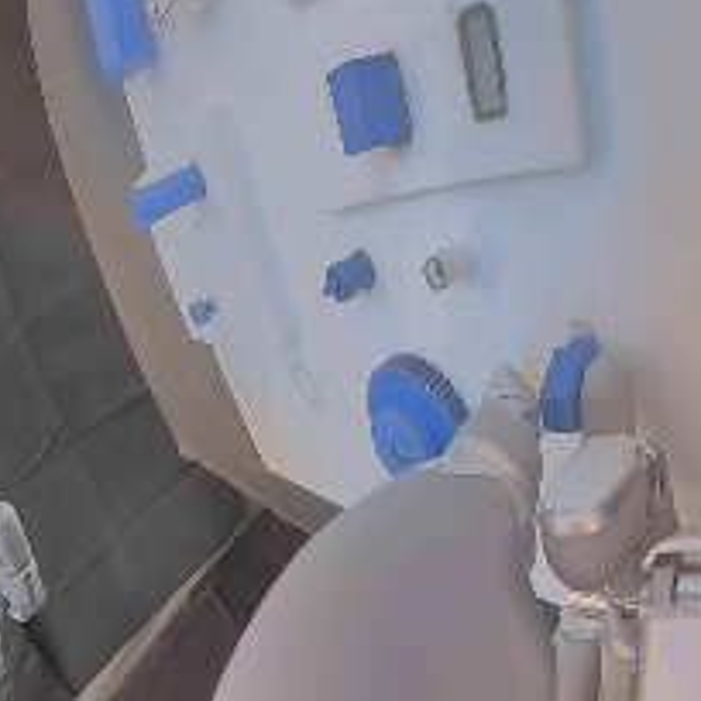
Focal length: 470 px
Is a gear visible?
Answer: yes
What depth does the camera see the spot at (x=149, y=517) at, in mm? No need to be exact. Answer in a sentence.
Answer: The camera sees the spot at (x=149, y=517) at a depth of 1297 mm.
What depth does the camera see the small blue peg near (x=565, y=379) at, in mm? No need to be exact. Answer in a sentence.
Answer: From the viewpoint of this photo, the small blue peg near (x=565, y=379) is 119 mm away.
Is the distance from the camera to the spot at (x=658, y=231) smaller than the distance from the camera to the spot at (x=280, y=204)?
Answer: yes
